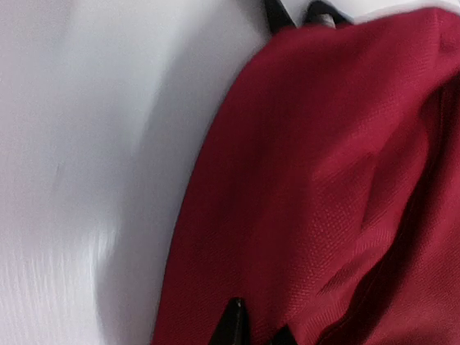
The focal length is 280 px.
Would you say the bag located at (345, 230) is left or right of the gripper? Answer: Confirmed: right.
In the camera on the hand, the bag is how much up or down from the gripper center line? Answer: 3.3 centimeters up in the wrist view.
